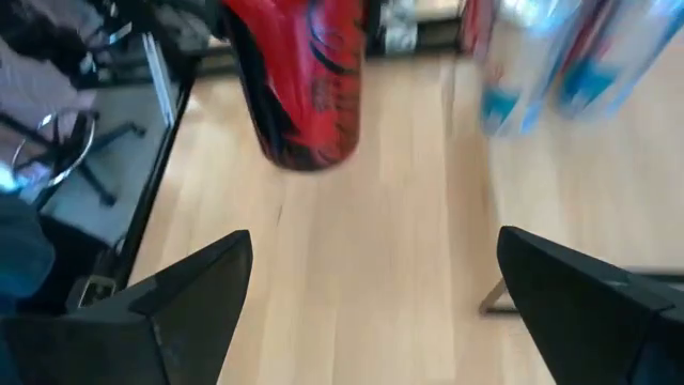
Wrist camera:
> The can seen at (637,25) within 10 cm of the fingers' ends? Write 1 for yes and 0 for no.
0
